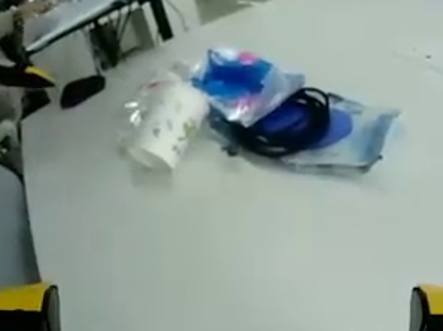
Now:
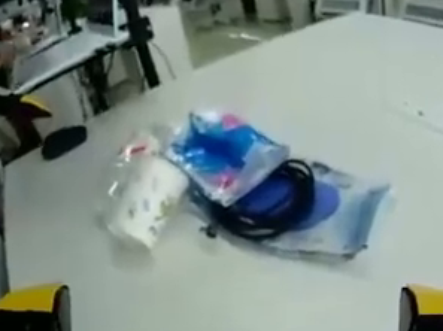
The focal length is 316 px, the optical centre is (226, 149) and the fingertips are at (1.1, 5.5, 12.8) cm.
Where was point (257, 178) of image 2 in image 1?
[275, 101]
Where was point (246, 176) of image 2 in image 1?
[265, 99]
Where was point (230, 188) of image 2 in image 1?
[250, 109]
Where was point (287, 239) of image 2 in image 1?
[304, 155]
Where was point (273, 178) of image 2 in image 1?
[290, 104]
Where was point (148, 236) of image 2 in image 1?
[171, 155]
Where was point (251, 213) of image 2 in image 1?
[269, 133]
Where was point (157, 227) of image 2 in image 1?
[180, 147]
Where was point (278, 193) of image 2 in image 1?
[294, 116]
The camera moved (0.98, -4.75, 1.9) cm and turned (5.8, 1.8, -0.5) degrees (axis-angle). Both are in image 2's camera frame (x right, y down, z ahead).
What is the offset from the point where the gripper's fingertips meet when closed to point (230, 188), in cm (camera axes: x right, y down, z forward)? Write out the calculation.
Same point in image 1: (250, 109)
Lens distortion: small
Without the rotation = (250, 109) rotated by (-5.8, -1.8, 0.5) degrees = (240, 141)
Parallax in y = 141 - 188 = -47 px
Pixels from centre = 141 - 149 = -8 px
Depth = (focal length * move down - pixels from centre * move ahead) / parallax = (316 * (-4.75) - (-8) * 1.9) / (-47) = (-1501 - (-15.2)) / (-47) = -1485.8 / (-47) = 31.6 cm
Right of the camera = (x - centre x) * depth / focal length = (230 - 226) * 31.6 / 316 = 0.4 cm
Down from the camera = (y - centre y) * depth / focal length = (188 - 149) * 31.6 / 316 = 3.9 cm
From the fingertips = (right, down, depth) - fingertips = (0.4, 3.9, 31.6) - (1.1, 5.5, 12.8) = (-0.7, -1.6, 18.8) cm
Between the fingers? no
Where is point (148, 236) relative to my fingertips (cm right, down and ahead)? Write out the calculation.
Same point in image 1: (171, 155)
Lens distortion: too large to triangulate
Depth by eye ≈ 29.2 cm
Right of the camera ≈ -7.5 cm
Down from the camera ≈ 8.4 cm
From the fingertips = (right, down, depth) - fingertips = (-7.5, 8.4, 29.2) - (1.1, 5.5, 12.8) = (-8.6, 2.9, 16.4) cm
Between the fingers? no
